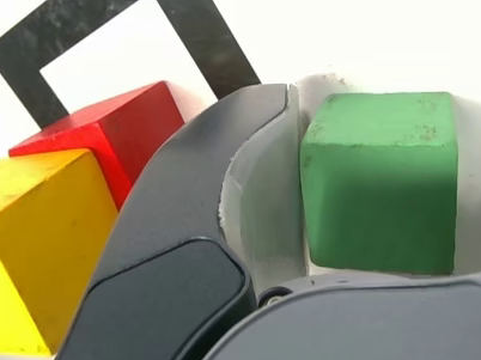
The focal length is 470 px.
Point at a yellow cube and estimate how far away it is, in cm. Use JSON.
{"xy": [11, 237], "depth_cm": 10.8}
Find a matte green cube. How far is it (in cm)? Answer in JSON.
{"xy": [381, 153], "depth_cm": 10.9}
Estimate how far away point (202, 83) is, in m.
0.164
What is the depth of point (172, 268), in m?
0.071
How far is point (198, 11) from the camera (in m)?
0.154
